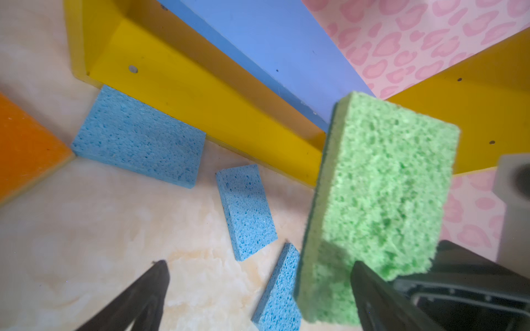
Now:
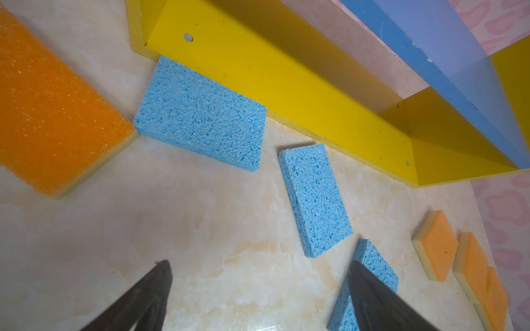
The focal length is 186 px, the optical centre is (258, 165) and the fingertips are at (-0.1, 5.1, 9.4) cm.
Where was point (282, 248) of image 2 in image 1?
[214, 255]
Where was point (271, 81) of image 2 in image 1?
[212, 110]
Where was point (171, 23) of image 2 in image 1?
[116, 55]
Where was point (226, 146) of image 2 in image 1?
[164, 167]
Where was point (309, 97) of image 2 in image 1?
[246, 124]
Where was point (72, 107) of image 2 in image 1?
[4, 133]
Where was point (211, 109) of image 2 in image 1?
[151, 135]
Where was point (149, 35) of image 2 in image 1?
[92, 66]
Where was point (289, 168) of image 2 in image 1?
[223, 185]
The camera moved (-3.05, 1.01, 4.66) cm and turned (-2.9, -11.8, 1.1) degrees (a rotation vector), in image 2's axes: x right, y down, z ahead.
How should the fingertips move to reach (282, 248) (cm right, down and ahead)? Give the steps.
Match in image 1: (214, 255)
Lens distortion: small
Without the rotation = (214, 255) rotated by (2.9, 11.8, -1.1) degrees = (255, 242)
Disparity in x = 255 − 282 = -27 px
Pixels from centre = 255 − 258 = -3 px
Depth = (focal length × move right − pixels from centre × move ahead) / disparity = (186 × (-3.05) − (-3) × 4.66) / (-27) = (-567.3 − (-13.98)) / (-27) = -553.32 / (-27) = 20.5 cm
Right of the camera ≈ 2.7 cm
Down from the camera ≈ 8.7 cm
Offset = (right, down, depth) − fingertips = (2.7, 8.7, 20.5) − (-0.1, 5.1, 9.4) = (2.8, 3.6, 11.1) cm
If I closed now, would that point be between the fingertips? no
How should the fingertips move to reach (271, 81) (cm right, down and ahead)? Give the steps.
Match in image 1: (212, 110)
Lens distortion: small
Without the rotation = (212, 110) rotated by (2.9, 11.8, -1.1) degrees = (250, 102)
Disparity in x = 250 − 271 = -21 px
Pixels from centre = 250 − 258 = -8 px
Depth = (focal length × move right − pixels from centre × move ahead) / disparity = (186 × (-3.05) − (-8) × 4.66) / (-21) = (-567.3 − (-37.28)) / (-21) = -530.02 / (-21) = 25.2 cm
Right of the camera ≈ 1.9 cm
Down from the camera ≈ -10.7 cm
Offset = (right, down, depth) − fingertips = (1.9, -10.7, 25.2) − (-0.1, 5.1, 9.4) = (2.0, -15.8, 15.8) cm
If I closed now, would that point be between the fingertips? no
